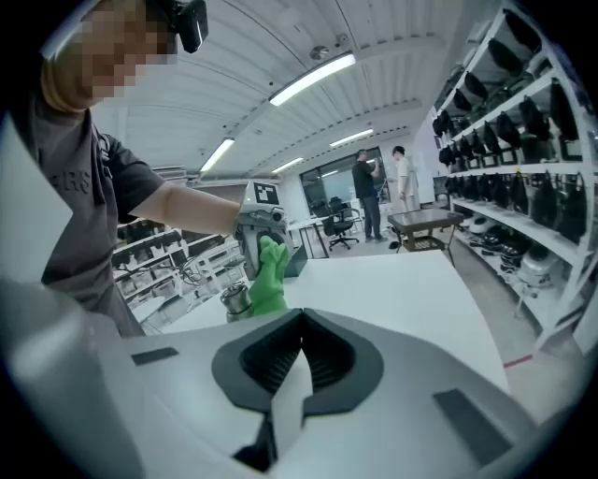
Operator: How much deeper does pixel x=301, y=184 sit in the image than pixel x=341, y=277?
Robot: Approximately 5.02 meters.
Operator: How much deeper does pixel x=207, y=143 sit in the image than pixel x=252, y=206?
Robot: Approximately 1.99 meters.
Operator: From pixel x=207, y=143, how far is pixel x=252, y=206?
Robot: Approximately 3.34 meters.
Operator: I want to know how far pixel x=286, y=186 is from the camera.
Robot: Approximately 5.63 meters.
